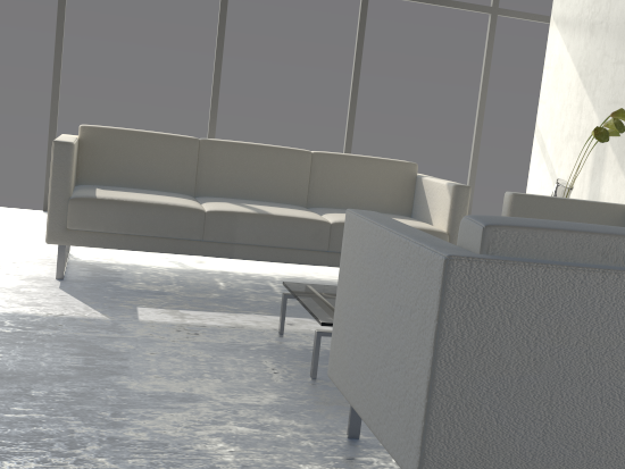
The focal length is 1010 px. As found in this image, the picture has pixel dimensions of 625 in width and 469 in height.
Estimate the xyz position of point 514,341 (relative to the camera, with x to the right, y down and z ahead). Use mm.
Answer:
(368, 195, 1813)

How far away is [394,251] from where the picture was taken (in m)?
2.08

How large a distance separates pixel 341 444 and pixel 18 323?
1.47 metres

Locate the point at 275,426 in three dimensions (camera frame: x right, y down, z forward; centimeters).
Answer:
(-10, 50, 264)

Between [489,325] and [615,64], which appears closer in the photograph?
[489,325]

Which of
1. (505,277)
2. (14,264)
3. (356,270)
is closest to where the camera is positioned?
(505,277)

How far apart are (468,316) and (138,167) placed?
135 inches

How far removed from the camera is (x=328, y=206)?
5.21 meters

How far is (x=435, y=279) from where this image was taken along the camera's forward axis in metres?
1.81

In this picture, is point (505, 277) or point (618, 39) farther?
point (618, 39)

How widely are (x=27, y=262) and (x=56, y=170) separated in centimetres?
62

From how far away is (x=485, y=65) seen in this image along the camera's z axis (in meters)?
7.30

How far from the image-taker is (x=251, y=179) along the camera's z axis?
16.8 feet

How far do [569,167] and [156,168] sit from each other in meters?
2.40

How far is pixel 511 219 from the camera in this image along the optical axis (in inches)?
75.5

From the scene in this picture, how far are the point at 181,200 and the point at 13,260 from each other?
86 centimetres

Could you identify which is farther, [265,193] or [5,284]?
[265,193]

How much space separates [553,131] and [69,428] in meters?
4.30

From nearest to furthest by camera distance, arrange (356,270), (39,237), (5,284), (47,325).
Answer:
(356,270) < (47,325) < (5,284) < (39,237)

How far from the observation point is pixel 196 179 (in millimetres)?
5074

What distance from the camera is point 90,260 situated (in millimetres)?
5028

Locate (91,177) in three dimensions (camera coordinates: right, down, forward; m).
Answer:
(-1.06, -0.27, 4.96)

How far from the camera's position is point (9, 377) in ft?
9.35
